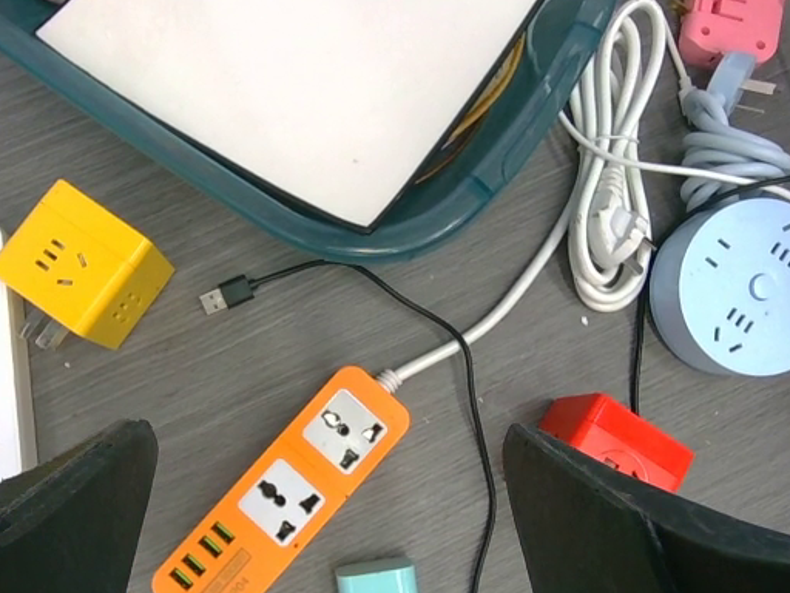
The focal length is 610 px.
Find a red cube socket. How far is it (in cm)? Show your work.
Position in the image: (614, 440)
Opposite edges: (554, 401), (685, 474)
Span in the image = sqrt((685 - 554)^2 + (474 - 401)^2) = 150 px
Actual span ≈ 7.5 cm
Distance from the camera = focal length * actual span / span in the image = 610 * 7.5 / 150 = 30.5 cm
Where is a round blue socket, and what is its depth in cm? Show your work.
Position in the image: (758, 291)
Opposite edges: (742, 198), (742, 374)
Span in the image = 374 - 198 = 176 px
Actual span ≈ 9.8 cm
Distance from the camera = focal length * actual span / span in the image = 610 * 9.8 / 176 = 34.0 cm
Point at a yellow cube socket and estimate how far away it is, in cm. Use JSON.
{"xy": [82, 263], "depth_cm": 29.5}
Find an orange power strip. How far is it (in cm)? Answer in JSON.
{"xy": [287, 499], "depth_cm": 31.5}
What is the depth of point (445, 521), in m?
0.347
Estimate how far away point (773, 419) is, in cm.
36.3
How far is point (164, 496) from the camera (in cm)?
34.1
